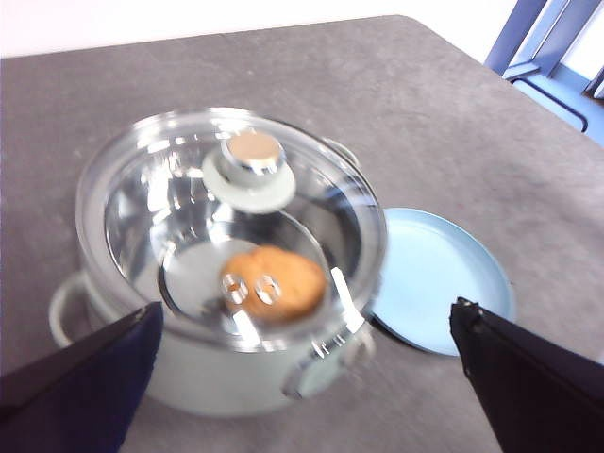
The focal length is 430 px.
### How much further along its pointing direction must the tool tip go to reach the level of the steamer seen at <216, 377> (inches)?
about 4.8 in

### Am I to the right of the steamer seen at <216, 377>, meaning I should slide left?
yes

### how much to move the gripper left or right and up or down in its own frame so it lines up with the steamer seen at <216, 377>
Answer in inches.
left 2.5 in; down 4.9 in

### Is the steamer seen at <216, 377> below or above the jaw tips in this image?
below

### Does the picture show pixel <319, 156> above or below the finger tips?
above

